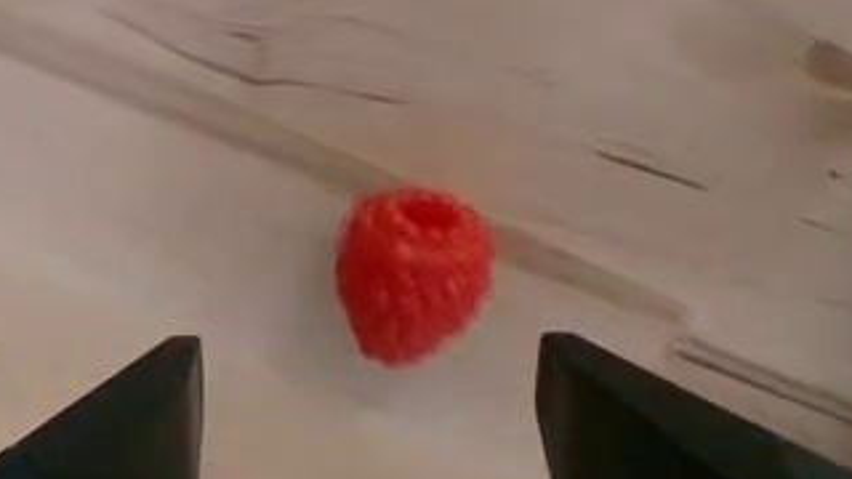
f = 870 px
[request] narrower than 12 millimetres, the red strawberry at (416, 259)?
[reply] no
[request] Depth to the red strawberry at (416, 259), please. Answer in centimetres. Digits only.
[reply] 12.4
